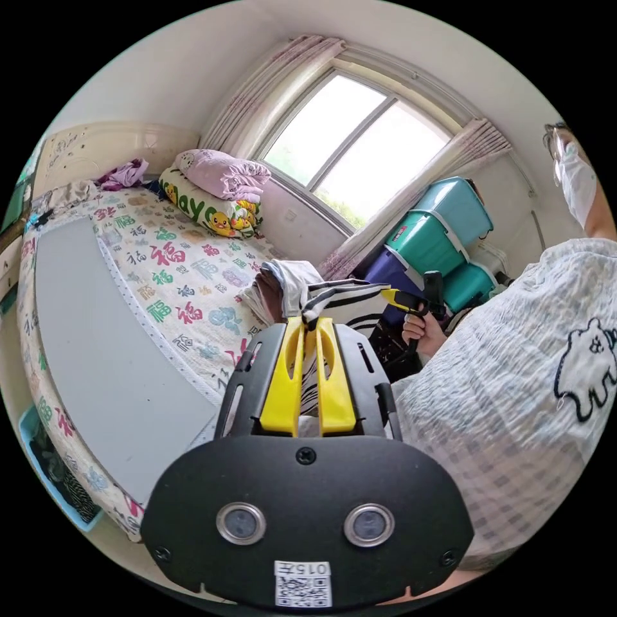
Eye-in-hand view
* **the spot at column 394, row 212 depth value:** 114.9 cm
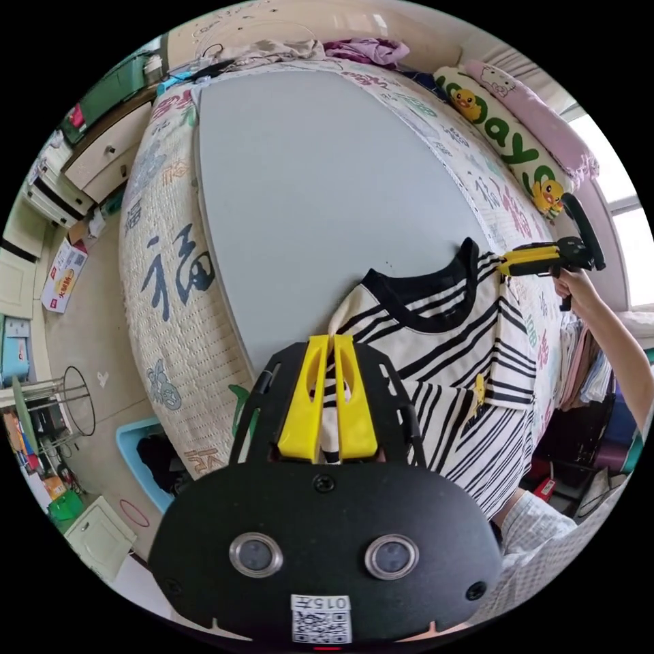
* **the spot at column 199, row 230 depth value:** 16.8 cm
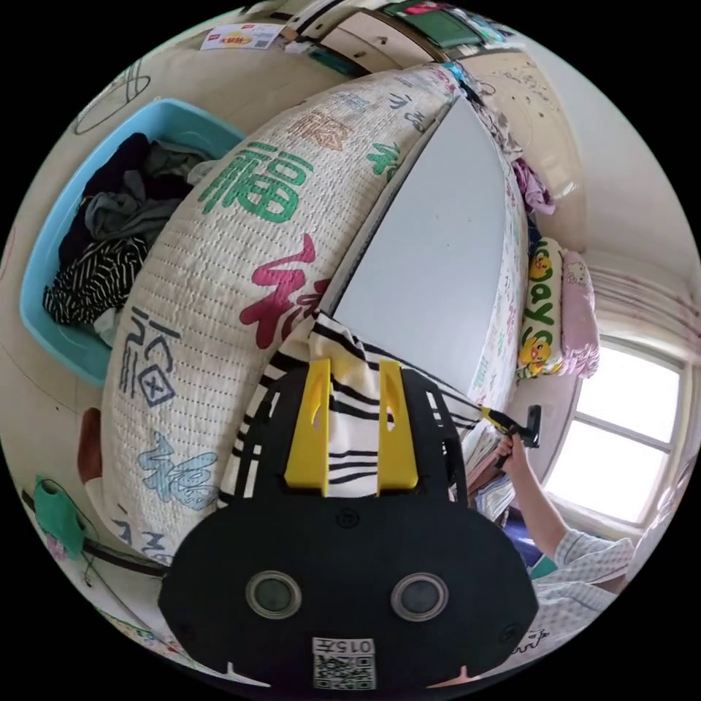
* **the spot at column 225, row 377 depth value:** 13.5 cm
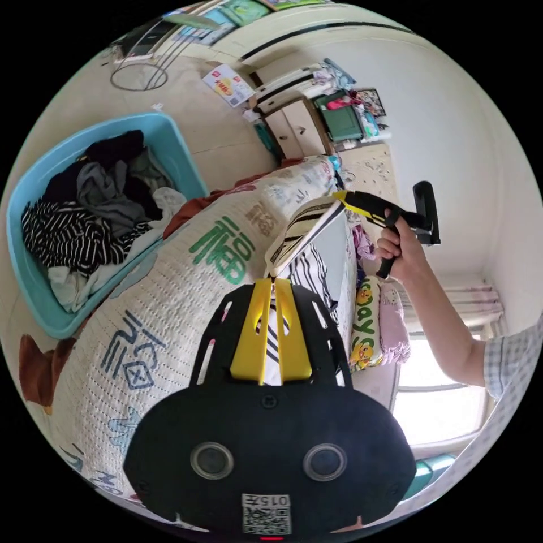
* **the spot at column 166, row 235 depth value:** 26.5 cm
